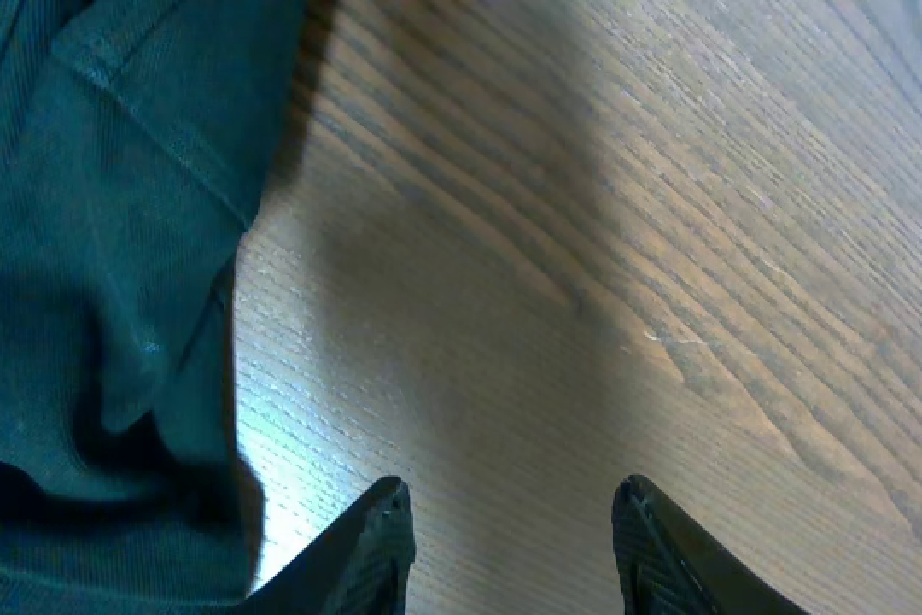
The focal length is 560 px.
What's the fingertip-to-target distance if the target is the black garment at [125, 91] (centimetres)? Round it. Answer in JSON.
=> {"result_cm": 12}
